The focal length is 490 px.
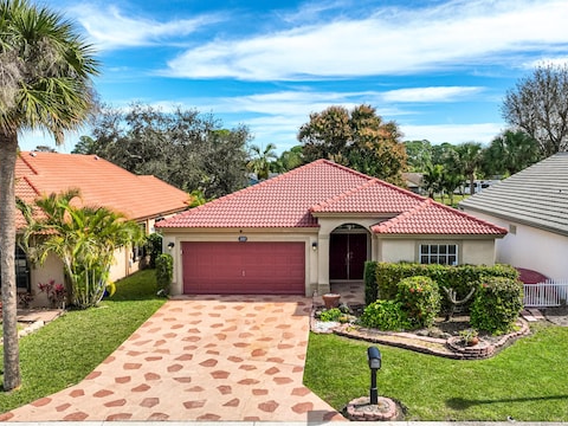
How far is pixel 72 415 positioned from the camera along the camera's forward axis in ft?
31.3

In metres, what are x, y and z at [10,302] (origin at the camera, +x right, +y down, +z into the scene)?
(-5.67, 1.86, 10.56)

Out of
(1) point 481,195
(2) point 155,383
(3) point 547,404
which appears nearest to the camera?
(3) point 547,404

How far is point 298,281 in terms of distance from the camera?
61.9 feet

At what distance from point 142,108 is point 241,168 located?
10.8 meters

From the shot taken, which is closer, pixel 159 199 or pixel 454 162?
pixel 159 199

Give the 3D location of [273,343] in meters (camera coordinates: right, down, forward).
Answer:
(-0.26, 3.57, 13.31)

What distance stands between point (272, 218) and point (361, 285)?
4799mm

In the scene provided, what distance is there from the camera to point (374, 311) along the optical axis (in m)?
14.1

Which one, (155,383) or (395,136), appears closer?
(155,383)

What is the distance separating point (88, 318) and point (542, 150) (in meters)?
45.2

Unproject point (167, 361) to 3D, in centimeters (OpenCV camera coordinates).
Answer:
(-287, 367, 1226)

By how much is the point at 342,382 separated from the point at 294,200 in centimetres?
1065

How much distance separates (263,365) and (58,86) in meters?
7.65

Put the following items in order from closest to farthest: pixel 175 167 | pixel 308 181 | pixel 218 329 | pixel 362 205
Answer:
1. pixel 218 329
2. pixel 362 205
3. pixel 308 181
4. pixel 175 167

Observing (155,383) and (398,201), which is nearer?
(155,383)

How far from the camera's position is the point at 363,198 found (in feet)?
62.4

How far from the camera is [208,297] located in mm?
18560

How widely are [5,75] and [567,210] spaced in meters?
18.3

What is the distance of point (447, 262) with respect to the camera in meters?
16.6

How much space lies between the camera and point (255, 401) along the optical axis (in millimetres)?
9881

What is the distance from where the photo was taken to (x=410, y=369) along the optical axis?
432 inches

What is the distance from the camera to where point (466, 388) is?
9.92 m
